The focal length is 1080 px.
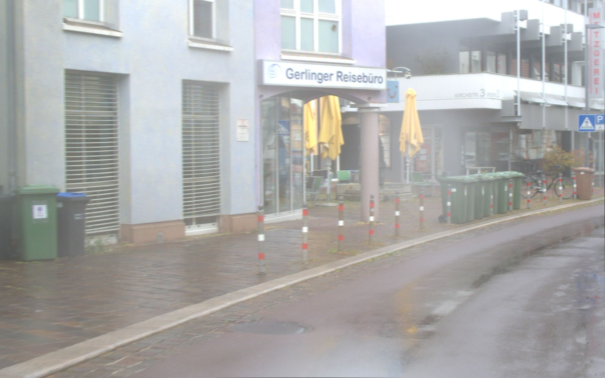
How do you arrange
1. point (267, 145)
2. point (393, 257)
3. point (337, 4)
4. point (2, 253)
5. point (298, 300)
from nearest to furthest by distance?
point (298, 300) → point (2, 253) → point (393, 257) → point (267, 145) → point (337, 4)

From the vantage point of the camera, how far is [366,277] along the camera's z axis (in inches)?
560

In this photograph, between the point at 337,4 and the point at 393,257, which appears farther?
the point at 337,4

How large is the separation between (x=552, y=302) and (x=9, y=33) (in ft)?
29.2

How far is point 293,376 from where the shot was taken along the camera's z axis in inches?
306

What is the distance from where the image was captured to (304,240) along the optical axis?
18.9m

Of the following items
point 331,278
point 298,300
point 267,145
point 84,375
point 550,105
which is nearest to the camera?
point 84,375

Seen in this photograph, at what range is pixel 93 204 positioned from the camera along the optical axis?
15950 millimetres

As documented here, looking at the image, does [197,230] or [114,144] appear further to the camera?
[197,230]

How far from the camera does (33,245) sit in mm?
15032

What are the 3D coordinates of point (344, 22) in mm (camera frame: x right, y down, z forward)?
(953, -3491, 23318)

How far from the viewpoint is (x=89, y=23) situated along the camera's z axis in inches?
672

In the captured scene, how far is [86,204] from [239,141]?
509 centimetres

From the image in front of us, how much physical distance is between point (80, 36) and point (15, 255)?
3.49 meters

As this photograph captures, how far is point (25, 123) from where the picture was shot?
620 inches

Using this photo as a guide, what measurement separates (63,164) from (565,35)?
36228 millimetres

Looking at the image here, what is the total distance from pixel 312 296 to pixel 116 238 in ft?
19.6

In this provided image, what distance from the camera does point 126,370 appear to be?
786 cm

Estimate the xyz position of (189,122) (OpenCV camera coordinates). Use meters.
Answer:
(-1.95, -1.09, 18.93)

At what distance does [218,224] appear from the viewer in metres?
20.3

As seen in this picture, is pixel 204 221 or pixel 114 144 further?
pixel 204 221

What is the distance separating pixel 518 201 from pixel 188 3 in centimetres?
1372

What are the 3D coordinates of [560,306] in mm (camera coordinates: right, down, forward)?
(2839, 1314, 11782)
